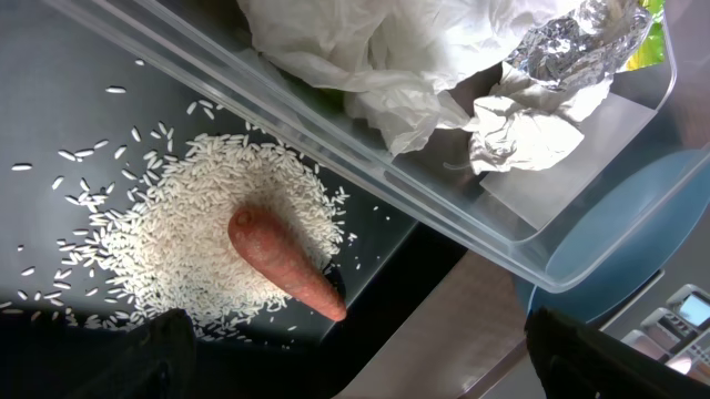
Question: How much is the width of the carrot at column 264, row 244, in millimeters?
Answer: approximately 23 mm

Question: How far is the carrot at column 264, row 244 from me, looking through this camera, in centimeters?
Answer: approximately 18.1 cm

